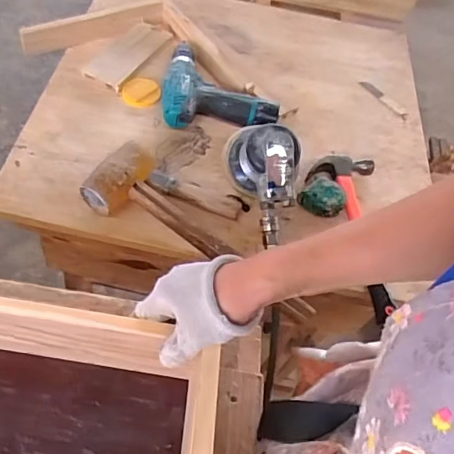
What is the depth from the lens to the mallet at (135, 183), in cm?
66.1
